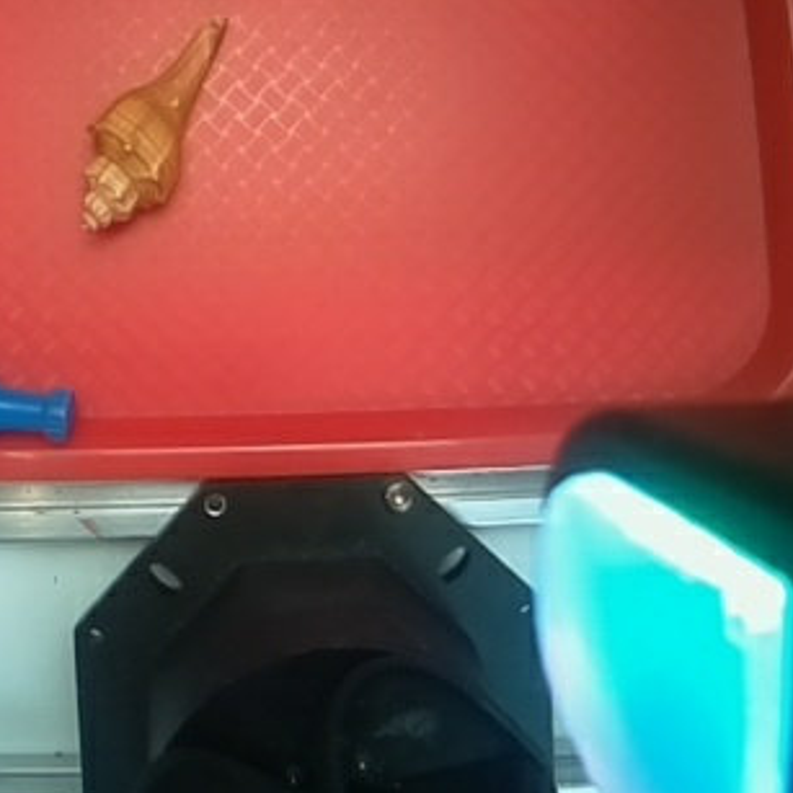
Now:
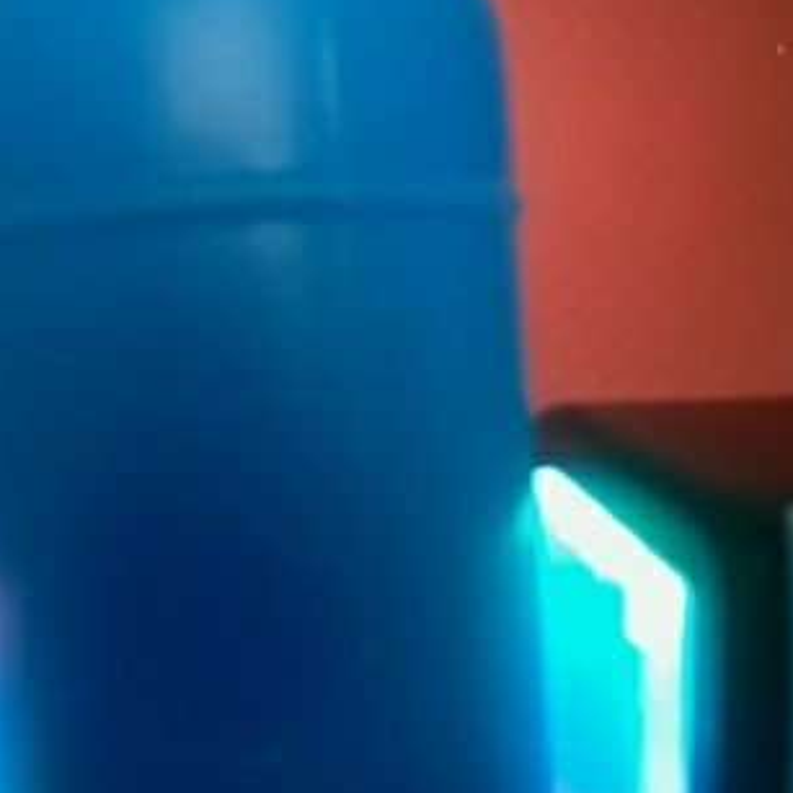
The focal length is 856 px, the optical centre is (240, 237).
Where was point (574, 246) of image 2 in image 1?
[525, 62]
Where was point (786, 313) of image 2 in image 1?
[716, 88]
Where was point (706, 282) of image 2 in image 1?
[642, 73]
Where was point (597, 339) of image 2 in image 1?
[562, 137]
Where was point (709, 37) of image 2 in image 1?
out of view
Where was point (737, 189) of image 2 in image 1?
out of view
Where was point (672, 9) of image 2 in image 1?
out of view
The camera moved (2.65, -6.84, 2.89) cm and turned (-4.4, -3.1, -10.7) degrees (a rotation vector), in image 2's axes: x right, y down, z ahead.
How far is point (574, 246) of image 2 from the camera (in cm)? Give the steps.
Match in image 1: (525, 62)
Lens distortion: small
Corrected for the turn = (525, 62) rotated by (4.4, 3.1, 10.7) degrees = (618, 51)
Shift in y = 51 - 246 = -195 px
Pixels from centre = 51 - 237 = -186 px
Depth = (focal length * move down - pixels from centre * move ahead) / shift = (856 * (-6.84) - (-186) * 2.89) / (-195) = (-5855.04 - (-537.54)) / (-195) = -5317.5 / (-195) = 27.3 cm
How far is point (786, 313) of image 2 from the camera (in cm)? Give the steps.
Match in image 1: (716, 88)
Lens distortion: too large to triangulate
Estimated depth: about 26.9 cm
